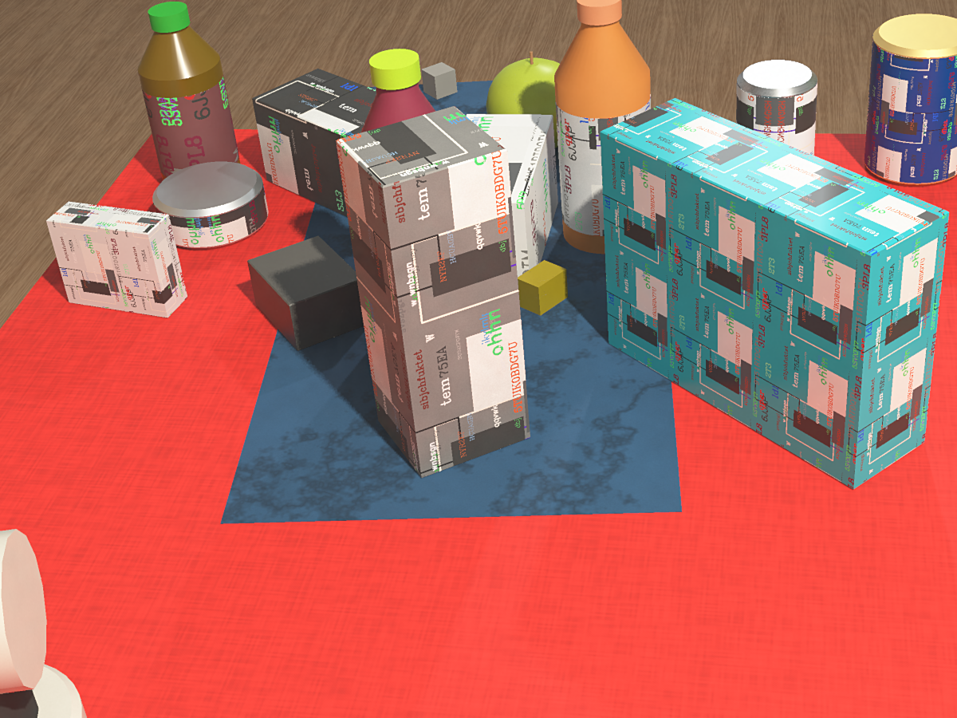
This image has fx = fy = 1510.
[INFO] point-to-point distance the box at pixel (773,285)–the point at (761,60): 228.8 cm
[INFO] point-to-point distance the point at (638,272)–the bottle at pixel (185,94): 42.7 cm
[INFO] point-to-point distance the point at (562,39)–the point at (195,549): 247.7 cm
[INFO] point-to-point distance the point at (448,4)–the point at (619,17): 246.0 cm
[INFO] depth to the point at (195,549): 86.8 cm
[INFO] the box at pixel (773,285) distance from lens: 84.4 cm
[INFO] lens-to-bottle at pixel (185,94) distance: 117.3 cm
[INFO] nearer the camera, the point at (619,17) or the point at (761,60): The point at (619,17)
